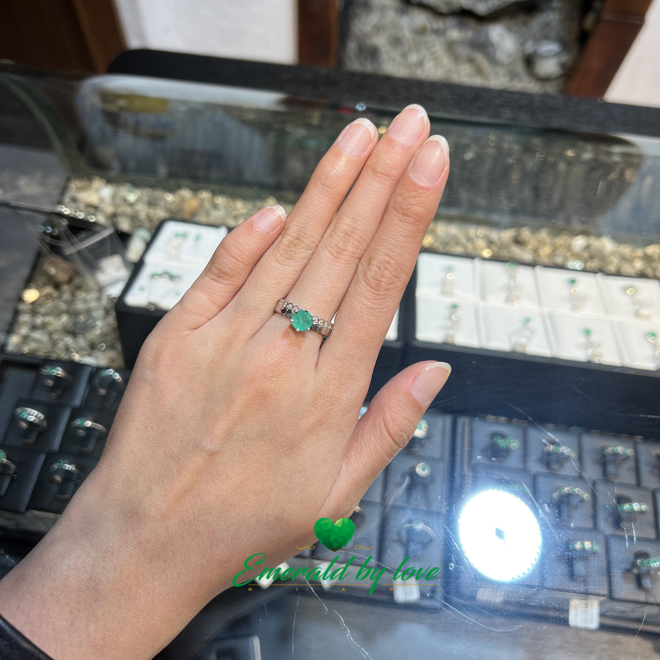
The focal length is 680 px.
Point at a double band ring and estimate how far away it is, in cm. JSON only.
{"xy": [303, 318], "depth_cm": 20.8}
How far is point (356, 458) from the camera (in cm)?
20.6
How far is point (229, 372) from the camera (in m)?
0.209
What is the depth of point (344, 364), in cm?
21.0
